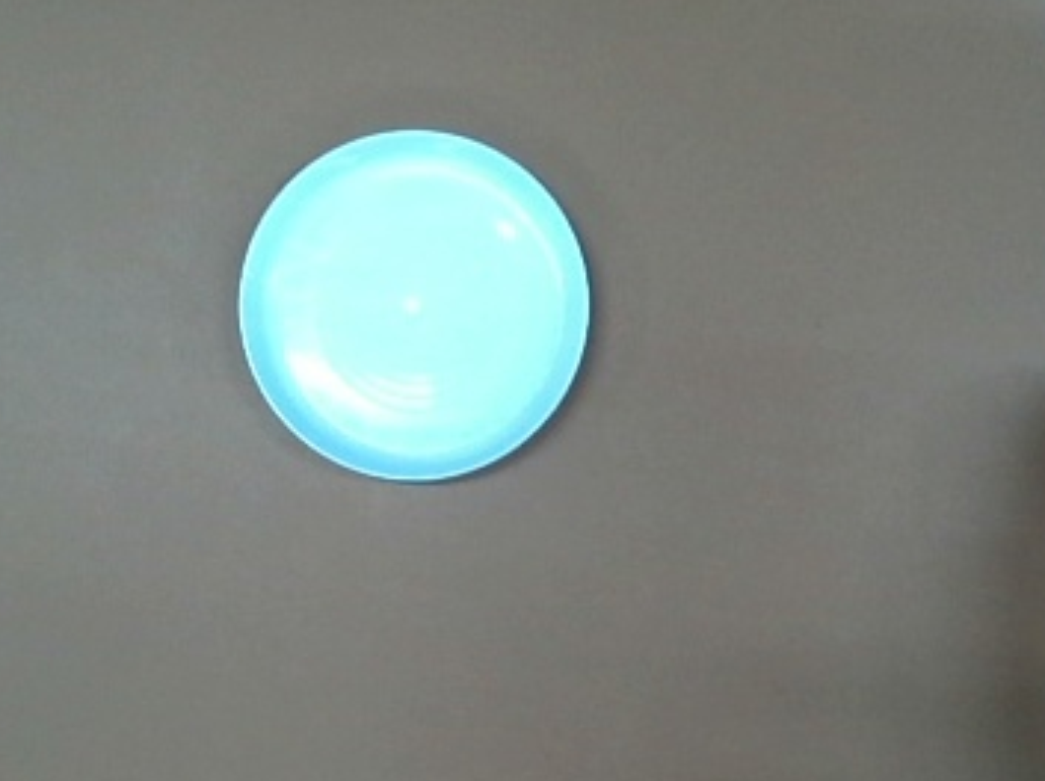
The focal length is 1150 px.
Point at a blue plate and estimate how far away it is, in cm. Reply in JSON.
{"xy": [412, 285], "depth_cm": 62.1}
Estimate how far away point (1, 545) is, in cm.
62.5
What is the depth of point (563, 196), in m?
0.626
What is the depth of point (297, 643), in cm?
62.9
